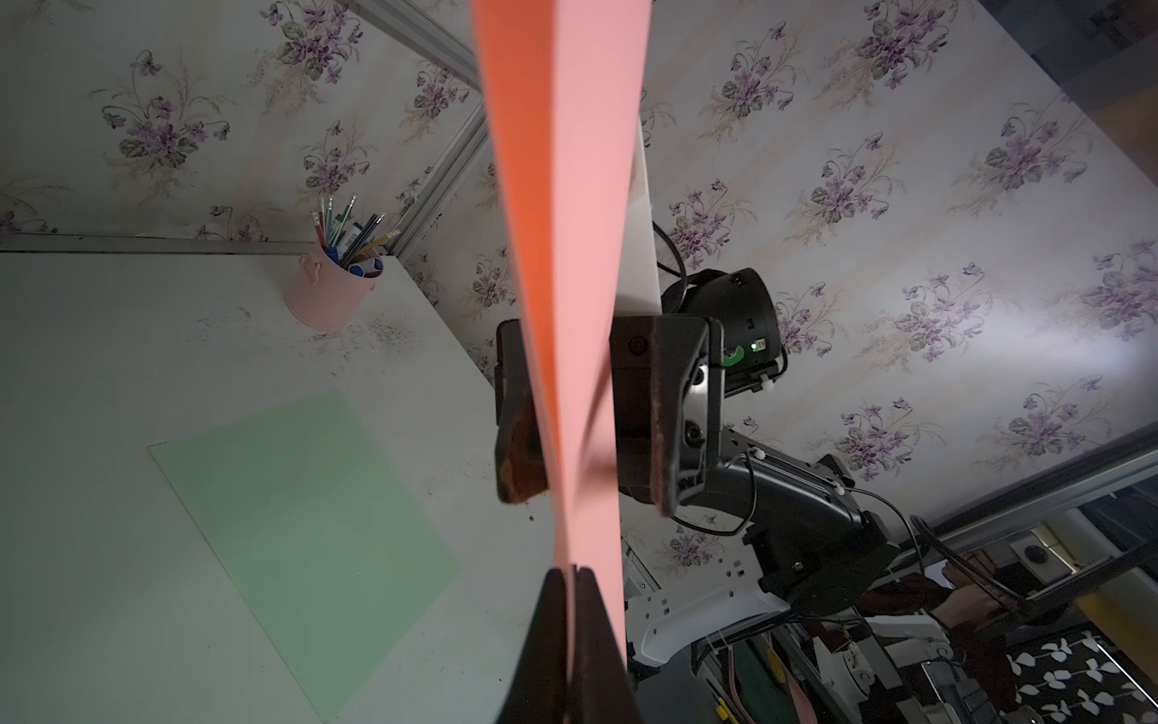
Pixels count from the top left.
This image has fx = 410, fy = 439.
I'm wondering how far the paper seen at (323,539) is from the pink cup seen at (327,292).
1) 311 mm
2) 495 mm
1
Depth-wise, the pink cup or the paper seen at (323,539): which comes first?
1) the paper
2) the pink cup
1
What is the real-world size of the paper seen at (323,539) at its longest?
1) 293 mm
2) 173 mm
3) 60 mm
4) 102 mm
1
